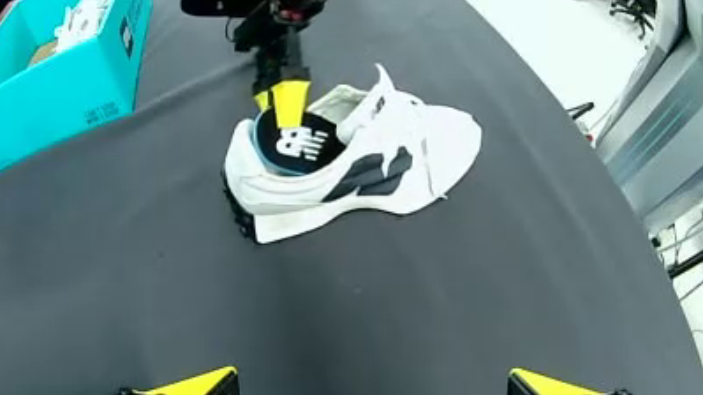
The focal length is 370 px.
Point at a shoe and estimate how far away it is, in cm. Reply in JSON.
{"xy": [407, 147], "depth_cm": 36.1}
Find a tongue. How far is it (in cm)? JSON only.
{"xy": [372, 103], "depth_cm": 29.8}
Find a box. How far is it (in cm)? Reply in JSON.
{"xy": [71, 97], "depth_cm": 33.7}
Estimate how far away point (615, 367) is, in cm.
35.6
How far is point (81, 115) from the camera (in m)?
0.368
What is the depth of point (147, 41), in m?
0.495
